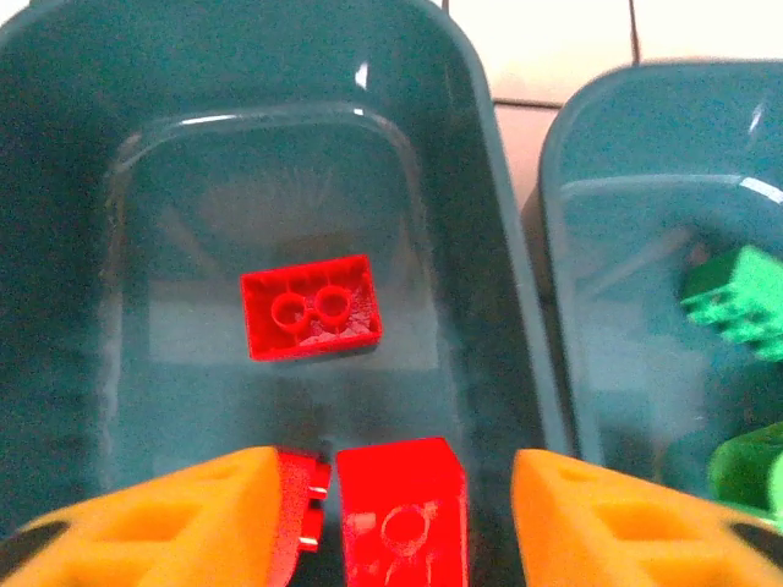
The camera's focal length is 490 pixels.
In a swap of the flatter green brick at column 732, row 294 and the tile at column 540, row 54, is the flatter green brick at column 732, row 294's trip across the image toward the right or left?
Left.
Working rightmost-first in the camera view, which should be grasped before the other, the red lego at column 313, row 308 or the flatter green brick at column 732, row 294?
The flatter green brick.
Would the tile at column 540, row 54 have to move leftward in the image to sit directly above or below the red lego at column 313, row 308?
Yes.
